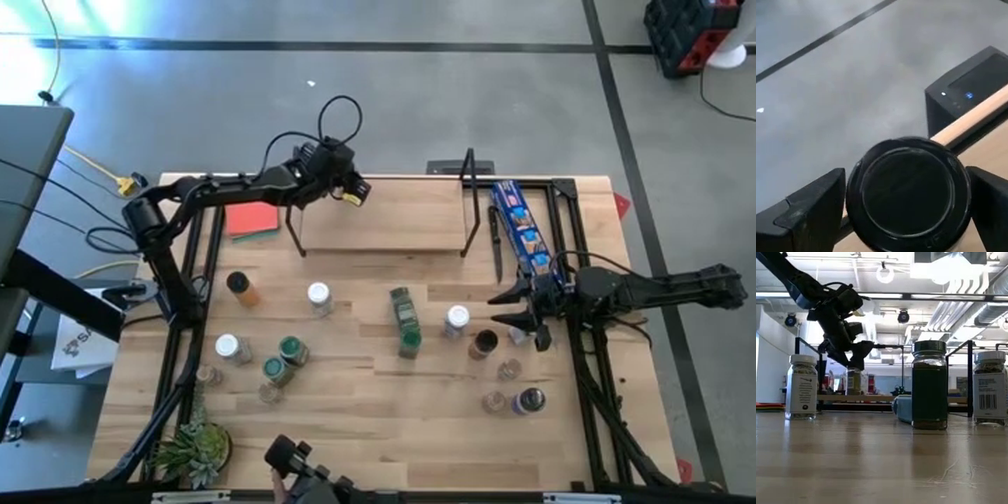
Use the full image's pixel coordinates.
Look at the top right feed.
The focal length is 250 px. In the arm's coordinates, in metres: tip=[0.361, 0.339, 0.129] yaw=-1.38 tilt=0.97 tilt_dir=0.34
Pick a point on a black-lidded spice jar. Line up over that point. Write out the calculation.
Black-lidded spice jar: pixel (909, 197)
Where the gripper would land: (902, 179)
Error right in the picture ~ 0.004 m
Error up in the picture ~ -0.016 m
Picture right, in the arm's axes = (cos(yaw), sin(yaw)) = (cos(-1.38), sin(-1.38)) = (0.190, -0.982)
Picture up, in the arm's axes = (-sin(yaw), cos(yaw)) = (0.982, 0.190)
Move = error right * picture right + error up * picture up = 0.004 * (0.190, -0.982) + (-0.016) * (0.982, 0.190) = (-0.015, -0.007) m
New position = tip + move = (0.361, 0.339) + (-0.015, -0.007) = (0.346, 0.332) m
Distance to move = sqrt((-0.015)**2 + (-0.007)**2) = 0.017 m
Lined up before the move (within 0.02 m)? 0.017 < 0.02, so yes
